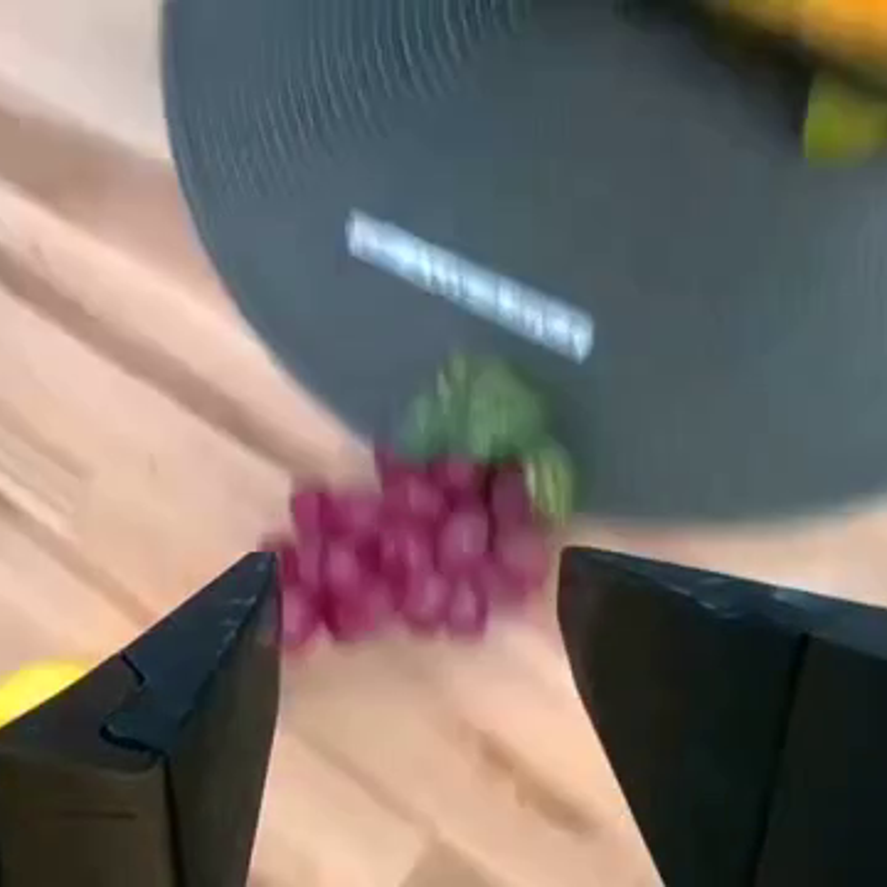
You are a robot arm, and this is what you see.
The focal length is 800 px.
Does reaching the yellow lemon at 3,698 mean moving the hand left or right? -> left
What up/down adjustment of the end effector, in its own frame, centers it on the yellow lemon at 3,698? -> down 0.164 m
Need depth of the yellow lemon at 3,698 from the camera. -> about 0.339 m
